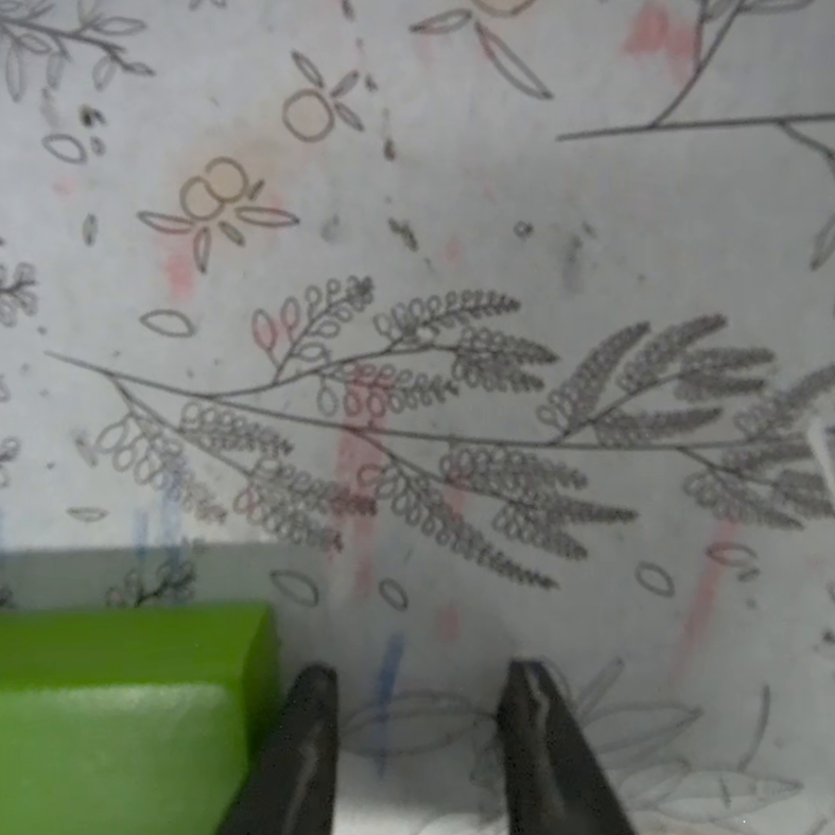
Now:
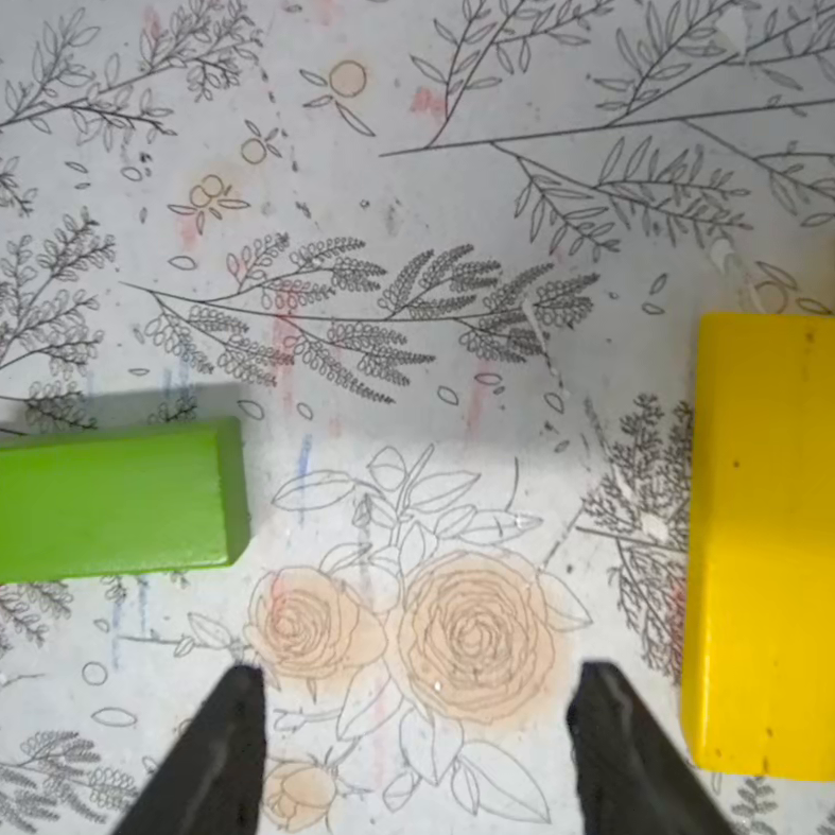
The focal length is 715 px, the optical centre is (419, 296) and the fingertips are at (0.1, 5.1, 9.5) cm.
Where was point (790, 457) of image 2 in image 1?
out of view
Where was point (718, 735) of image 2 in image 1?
out of view
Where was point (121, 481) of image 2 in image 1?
[56, 748]
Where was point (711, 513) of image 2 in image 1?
out of view
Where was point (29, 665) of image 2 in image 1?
out of view
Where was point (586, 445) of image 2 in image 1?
out of view
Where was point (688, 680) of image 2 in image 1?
out of view
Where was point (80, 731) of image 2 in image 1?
out of view
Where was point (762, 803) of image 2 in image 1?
out of view
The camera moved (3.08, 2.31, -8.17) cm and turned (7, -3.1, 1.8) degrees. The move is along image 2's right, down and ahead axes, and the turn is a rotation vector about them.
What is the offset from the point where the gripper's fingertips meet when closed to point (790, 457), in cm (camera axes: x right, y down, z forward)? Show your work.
Match in image 1: out of view, so can't triangulate
Depth ≈ 14.9 cm
Right of the camera ≈ 7.8 cm
Down from the camera ≈ 3.1 cm
From the fingertips = (right, down, depth) - fingertips = (7.8, 3.1, 14.9) - (0.1, 5.1, 9.5) = (7.7, -2.0, 5.4) cm
Would closing now pinch that exact spot? no
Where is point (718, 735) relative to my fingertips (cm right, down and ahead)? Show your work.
Match in image 1: out of view, so can't triangulate
Depth ≈ 15.2 cm
Right of the camera ≈ 6.4 cm
Down from the camera ≈ 8.7 cm
From the fingertips = (right, down, depth) - fingertips = (6.4, 8.7, 15.2) - (0.1, 5.1, 9.5) = (6.3, 3.6, 5.7) cm
Would closing now pinch that exact spot? no
